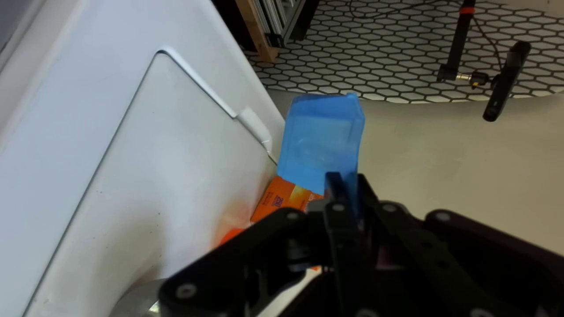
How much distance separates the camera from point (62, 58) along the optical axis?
23.9cm

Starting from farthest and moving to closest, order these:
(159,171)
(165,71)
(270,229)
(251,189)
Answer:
(251,189) > (159,171) > (165,71) > (270,229)

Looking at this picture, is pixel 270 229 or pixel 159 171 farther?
pixel 159 171

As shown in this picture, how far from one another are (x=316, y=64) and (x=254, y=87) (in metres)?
0.501

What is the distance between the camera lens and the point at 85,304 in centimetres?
31.0

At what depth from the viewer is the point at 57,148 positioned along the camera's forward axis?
253mm

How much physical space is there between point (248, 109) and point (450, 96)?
0.578m

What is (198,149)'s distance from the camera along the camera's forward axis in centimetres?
41.7

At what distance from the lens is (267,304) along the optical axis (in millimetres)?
110

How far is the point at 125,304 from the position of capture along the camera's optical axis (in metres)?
0.339

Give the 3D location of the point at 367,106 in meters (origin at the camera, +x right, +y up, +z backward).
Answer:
(0.240, 0.154, -0.932)

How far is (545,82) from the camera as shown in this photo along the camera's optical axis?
0.771 meters

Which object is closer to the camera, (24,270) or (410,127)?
(24,270)

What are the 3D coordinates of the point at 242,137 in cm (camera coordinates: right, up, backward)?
(-6.7, 3.6, -51.8)

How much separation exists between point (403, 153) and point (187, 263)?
0.639 meters

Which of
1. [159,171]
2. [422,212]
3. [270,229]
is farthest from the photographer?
[422,212]

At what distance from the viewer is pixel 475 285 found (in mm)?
78

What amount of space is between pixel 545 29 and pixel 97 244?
3.459ft

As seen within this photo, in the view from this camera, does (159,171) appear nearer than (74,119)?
No

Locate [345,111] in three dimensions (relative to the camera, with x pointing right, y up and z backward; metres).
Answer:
(0.032, 0.026, -0.172)

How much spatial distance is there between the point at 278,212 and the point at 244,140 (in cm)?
41.2

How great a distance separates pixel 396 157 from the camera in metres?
0.871

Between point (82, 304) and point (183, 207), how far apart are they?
0.146 meters
